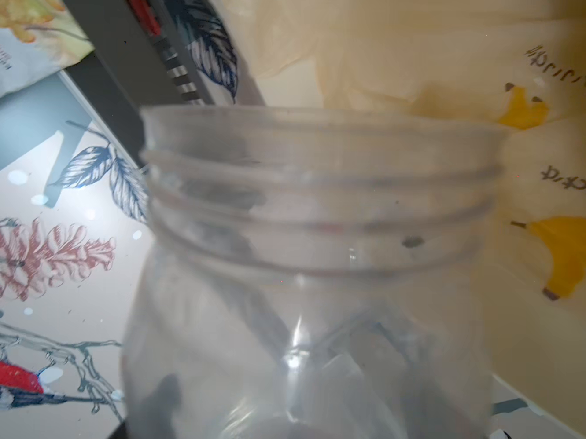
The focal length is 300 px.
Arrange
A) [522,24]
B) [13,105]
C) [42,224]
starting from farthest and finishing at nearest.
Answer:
[42,224], [13,105], [522,24]

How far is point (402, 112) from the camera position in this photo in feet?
0.69

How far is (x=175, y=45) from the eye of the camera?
221mm

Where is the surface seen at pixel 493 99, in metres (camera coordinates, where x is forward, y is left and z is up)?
(0.211, -0.141, 0.079)

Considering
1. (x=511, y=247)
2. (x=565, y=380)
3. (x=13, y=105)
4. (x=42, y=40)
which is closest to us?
(x=565, y=380)

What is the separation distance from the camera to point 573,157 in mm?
187

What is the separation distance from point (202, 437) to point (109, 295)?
1.488 feet

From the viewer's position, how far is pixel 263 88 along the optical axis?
0.19 metres

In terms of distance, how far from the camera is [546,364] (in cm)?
12.8

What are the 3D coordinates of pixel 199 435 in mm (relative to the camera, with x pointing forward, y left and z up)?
(66, 21, -45)

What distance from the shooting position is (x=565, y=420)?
0.367 feet

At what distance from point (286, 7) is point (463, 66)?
0.403 ft

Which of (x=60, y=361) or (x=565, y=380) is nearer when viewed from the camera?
(x=565, y=380)

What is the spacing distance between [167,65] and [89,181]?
9.13 inches

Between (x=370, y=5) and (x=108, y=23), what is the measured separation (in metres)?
0.17

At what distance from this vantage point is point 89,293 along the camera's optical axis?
42.4 cm

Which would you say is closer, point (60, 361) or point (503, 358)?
point (503, 358)

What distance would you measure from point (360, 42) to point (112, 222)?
377 mm

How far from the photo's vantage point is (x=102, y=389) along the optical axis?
0.49 m

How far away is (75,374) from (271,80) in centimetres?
52.7

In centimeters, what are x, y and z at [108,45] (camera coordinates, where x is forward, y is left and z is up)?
(19.0, 12.2, 10.8)

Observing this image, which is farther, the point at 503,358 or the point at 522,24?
the point at 522,24

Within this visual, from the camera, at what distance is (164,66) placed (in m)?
0.22
